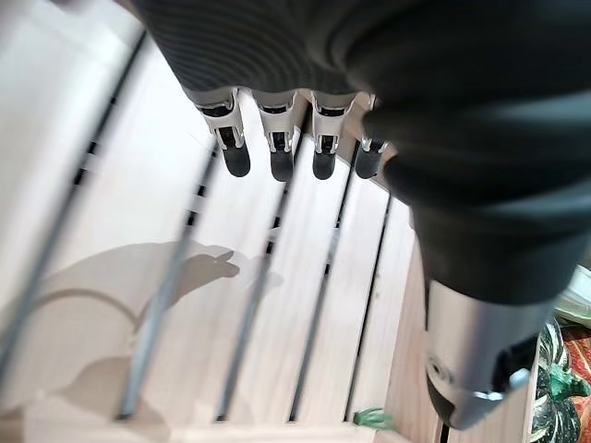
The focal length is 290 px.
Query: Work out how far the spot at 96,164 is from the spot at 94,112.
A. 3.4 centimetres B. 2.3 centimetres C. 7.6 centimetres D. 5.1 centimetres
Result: A
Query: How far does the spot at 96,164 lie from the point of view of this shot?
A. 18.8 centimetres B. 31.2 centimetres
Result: A
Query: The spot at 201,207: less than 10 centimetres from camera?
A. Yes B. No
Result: B
